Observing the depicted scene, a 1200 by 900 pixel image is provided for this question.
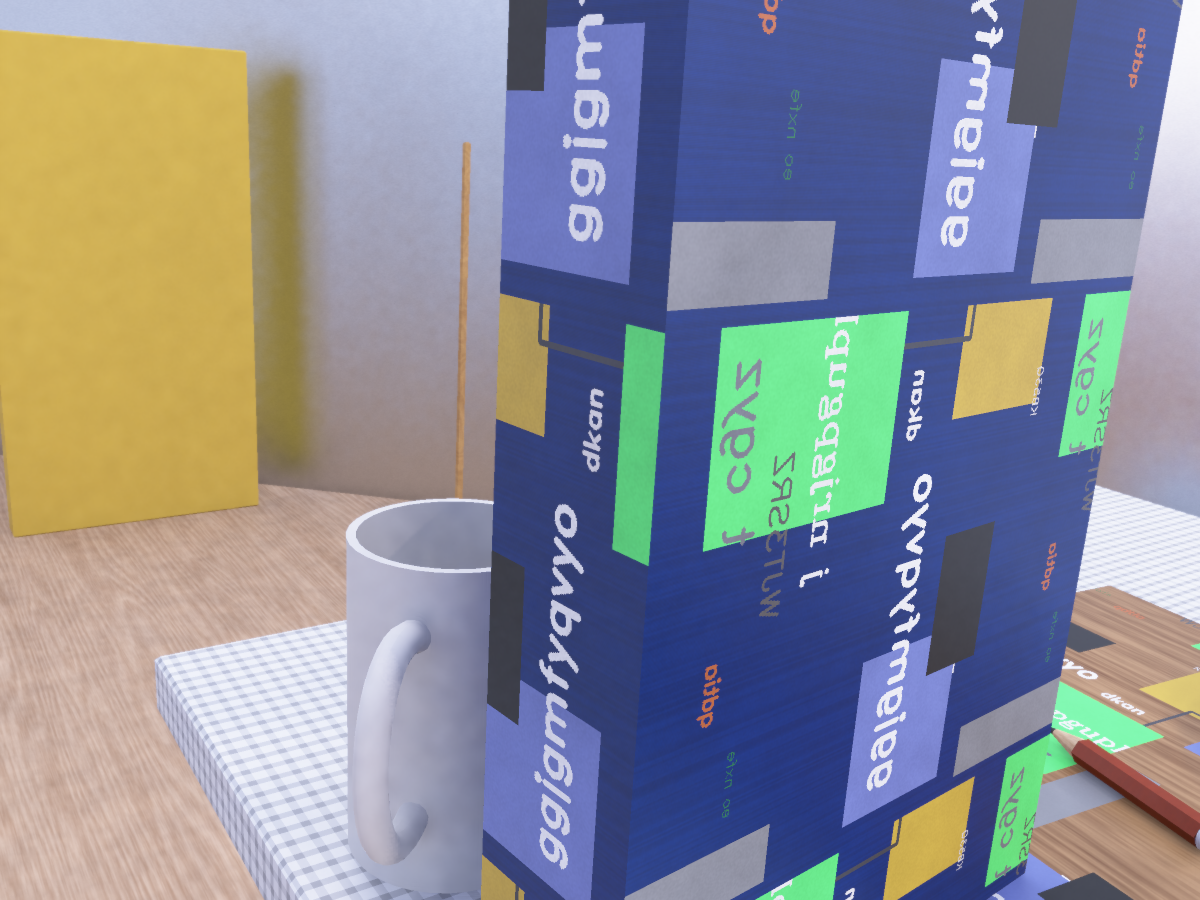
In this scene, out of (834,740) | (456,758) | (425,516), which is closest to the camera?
(834,740)

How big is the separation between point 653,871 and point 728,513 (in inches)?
3.20

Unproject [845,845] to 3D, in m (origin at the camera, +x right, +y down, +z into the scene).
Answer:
(0.065, 0.104, 0.297)

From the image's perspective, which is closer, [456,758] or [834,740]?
[834,740]

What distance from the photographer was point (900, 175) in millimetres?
244

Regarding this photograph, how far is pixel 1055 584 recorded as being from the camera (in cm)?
34.0

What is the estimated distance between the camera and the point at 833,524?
0.849 feet

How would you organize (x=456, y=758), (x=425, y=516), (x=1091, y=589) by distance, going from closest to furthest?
(x=456, y=758)
(x=425, y=516)
(x=1091, y=589)

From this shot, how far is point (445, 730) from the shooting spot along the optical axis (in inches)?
13.41

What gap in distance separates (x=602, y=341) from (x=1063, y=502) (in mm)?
176

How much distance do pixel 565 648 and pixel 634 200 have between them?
9.8cm

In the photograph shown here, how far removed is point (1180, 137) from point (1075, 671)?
2287mm

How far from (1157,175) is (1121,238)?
2.447 metres

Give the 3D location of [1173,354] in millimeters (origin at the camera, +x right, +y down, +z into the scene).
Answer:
(1288, -214, 2539)

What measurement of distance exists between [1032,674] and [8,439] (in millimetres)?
2581

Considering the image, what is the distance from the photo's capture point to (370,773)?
0.305 m

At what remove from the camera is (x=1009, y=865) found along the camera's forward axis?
368 millimetres

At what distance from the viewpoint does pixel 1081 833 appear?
40.3cm

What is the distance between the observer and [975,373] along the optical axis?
0.282 m

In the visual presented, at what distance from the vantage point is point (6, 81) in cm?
231.6

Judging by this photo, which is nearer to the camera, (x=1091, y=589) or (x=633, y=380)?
(x=633, y=380)

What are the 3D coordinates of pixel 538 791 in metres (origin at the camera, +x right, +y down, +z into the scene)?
(-0.014, 0.079, 0.263)

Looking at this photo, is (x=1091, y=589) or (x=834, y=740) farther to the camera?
(x=1091, y=589)
